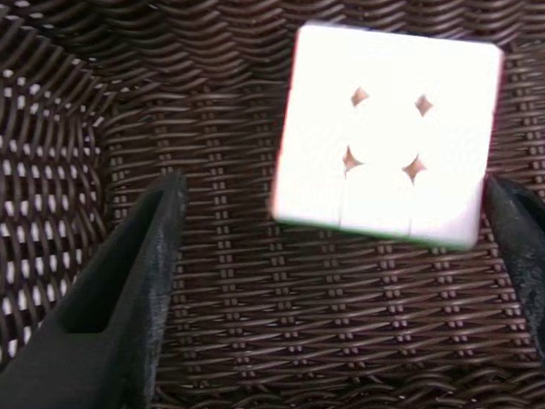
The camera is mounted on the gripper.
Would a 11cm slot accommodate the puzzle cube @ (386, 135) widthwise? Return a boolean. True
Checking: how far is the puzzle cube @ (386, 135) from my camera right now? That's 14cm.
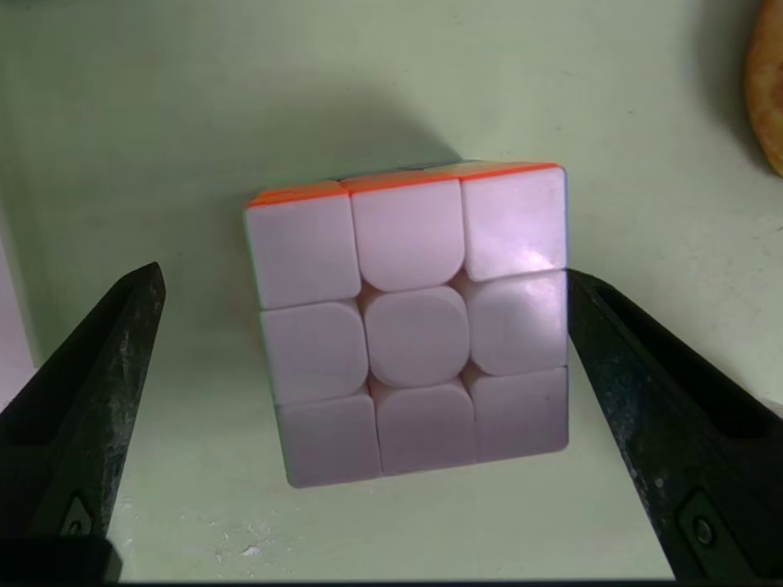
Checking: how far is the white-topped cube @ (409, 330) from my camera right now? That's 10cm.
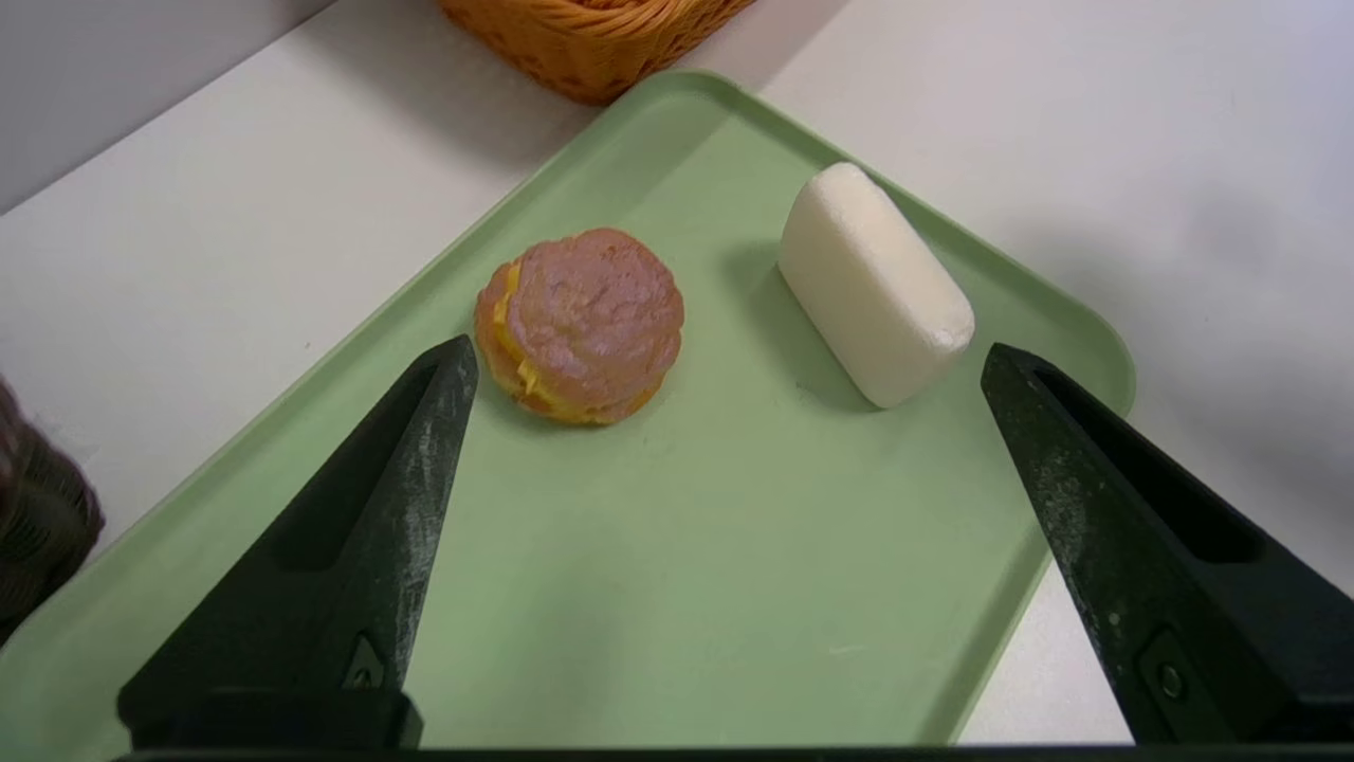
Checking: how far is the pink bun @ (580, 323) from my camera right now? That's 23cm.
